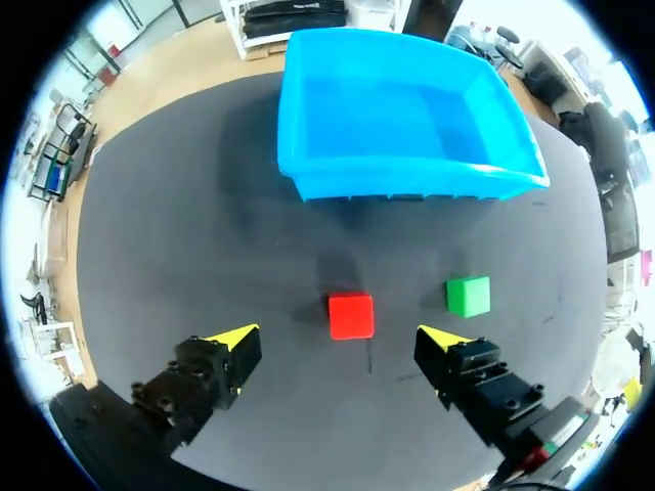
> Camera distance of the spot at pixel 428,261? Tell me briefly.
About 0.18m.
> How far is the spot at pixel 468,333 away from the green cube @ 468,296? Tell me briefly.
Roughly 0.06m.
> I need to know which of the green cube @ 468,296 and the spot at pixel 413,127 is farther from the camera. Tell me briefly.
The spot at pixel 413,127 sits farther back.
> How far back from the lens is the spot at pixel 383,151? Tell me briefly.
0.18m.
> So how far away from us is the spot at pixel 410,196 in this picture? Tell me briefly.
I'd say 0.18m.
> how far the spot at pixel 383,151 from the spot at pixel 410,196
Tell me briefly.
Close to 0.05m.
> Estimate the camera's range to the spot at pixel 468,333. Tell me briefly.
0.17m from the camera.
